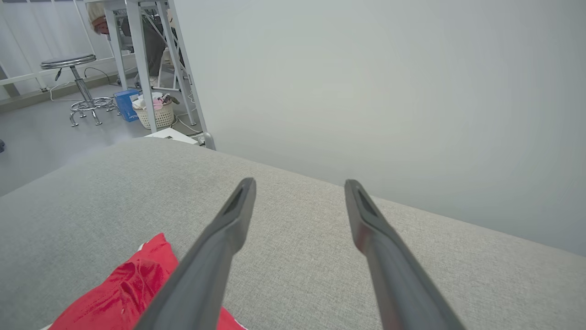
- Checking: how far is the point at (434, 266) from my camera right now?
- 27.2 centimetres.
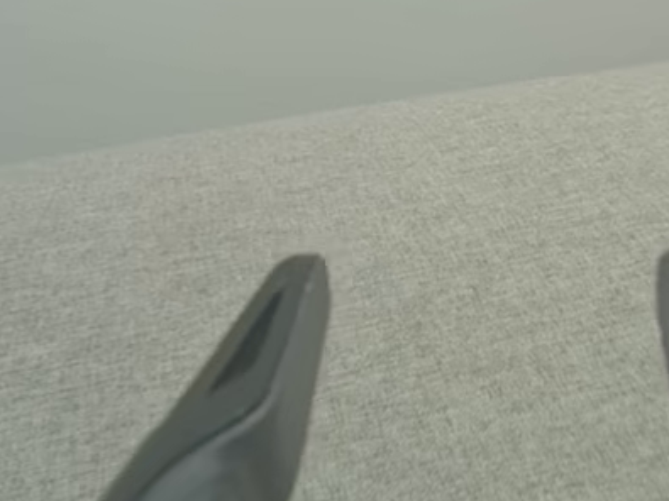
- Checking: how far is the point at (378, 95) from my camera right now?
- 56.0 centimetres.
